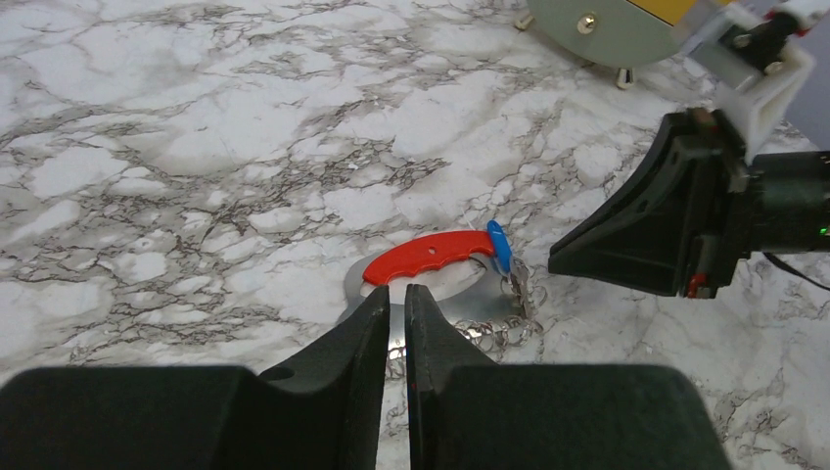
Must the tiny blue-headed key travel right to line up horizontally with the gripper, which stays where it is? Format: JSON
Answer: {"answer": false}
The red grip moves left: farther from gripper? Format: JSON
Answer: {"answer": false}
